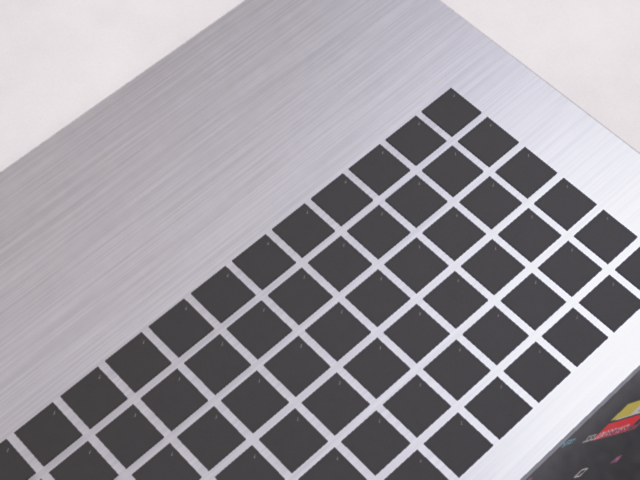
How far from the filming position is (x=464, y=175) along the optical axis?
0.487 m

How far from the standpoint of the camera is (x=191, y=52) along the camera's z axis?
520 mm

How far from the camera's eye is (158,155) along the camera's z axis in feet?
1.625

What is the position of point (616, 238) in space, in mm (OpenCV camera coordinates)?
(105, -1, 472)

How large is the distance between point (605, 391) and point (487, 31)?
0.168 metres

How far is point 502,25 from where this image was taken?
54.1 cm

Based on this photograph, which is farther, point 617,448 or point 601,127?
point 601,127

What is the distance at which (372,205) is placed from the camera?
482 mm

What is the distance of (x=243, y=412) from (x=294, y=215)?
78 mm

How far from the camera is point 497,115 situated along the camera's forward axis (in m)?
0.502

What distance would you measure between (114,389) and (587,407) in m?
0.157

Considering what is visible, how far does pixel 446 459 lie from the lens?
430 millimetres

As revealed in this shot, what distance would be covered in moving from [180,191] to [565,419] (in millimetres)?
160

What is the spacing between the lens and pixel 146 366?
0.449m

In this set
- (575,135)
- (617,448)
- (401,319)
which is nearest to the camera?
(617,448)

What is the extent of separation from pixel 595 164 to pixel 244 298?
0.139 meters

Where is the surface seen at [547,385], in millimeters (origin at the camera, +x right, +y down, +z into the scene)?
(76, 48, 443)

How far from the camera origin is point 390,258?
1.544 feet

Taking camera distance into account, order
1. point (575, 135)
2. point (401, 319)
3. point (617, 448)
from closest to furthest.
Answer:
point (617, 448), point (401, 319), point (575, 135)

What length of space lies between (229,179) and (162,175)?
25 millimetres

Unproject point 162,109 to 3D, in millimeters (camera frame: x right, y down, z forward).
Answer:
(-60, -50, 506)

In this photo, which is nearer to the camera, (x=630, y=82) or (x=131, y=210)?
(x=131, y=210)
